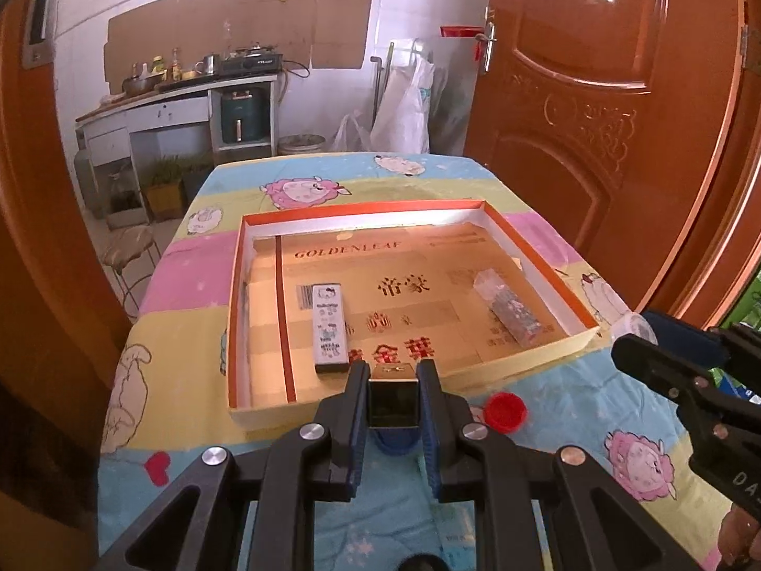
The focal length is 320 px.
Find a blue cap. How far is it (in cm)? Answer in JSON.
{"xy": [395, 442], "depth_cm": 18.4}
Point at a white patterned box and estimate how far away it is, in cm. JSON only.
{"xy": [328, 327], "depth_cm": 23.9}
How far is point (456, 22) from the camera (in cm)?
160.3
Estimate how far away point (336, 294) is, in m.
0.262
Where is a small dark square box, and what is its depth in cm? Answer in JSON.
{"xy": [393, 398], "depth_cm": 10.9}
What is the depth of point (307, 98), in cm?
169.3
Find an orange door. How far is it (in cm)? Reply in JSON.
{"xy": [607, 78], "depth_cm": 46.8}
